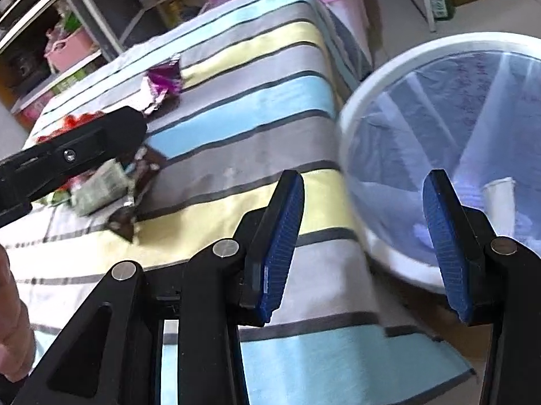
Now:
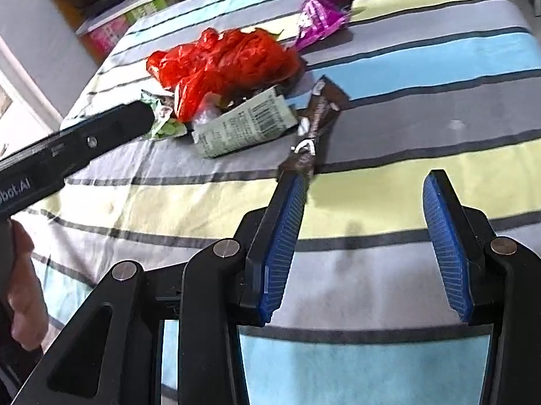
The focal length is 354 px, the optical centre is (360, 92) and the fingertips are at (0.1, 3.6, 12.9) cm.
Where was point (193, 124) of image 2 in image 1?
[72, 191]
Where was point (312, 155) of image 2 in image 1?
[131, 208]
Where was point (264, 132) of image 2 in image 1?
[112, 193]
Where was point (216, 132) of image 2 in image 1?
[84, 195]
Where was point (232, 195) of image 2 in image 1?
[96, 243]
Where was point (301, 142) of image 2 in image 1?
[127, 199]
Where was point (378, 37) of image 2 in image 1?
[197, 100]
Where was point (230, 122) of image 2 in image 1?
[91, 187]
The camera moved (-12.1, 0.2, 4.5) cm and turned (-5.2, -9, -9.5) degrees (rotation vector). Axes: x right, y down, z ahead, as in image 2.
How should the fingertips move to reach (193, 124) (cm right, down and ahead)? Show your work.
In image 1: (72, 191)
Lens distortion: too large to triangulate
Estimated depth ≈ 25.1 cm
Right of the camera ≈ -12.9 cm
Down from the camera ≈ 2.4 cm
Offset = (right, down, depth) − fingertips = (-12.9, 2.4, 25.1) − (0.1, 3.6, 12.9) = (-13.0, -1.2, 12.2) cm
If I closed now, would that point be between the fingertips? no
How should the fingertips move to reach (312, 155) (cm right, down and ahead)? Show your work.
In image 1: (131, 208)
Lens distortion: too large to triangulate
Estimated depth ≈ 20.7 cm
Right of the camera = (x − centre x) × depth / focal length = (312 − 360) × 20.7 / 354 = -2.8 cm
Down from the camera = (y − centre y) × depth / focal length = (155 − 92) × 20.7 / 354 = 3.7 cm
Offset = (right, down, depth) − fingertips = (-2.8, 3.7, 20.7) − (0.1, 3.6, 12.9) = (-2.9, 0.1, 7.8) cm
If I closed now, would that point be between the fingertips? no
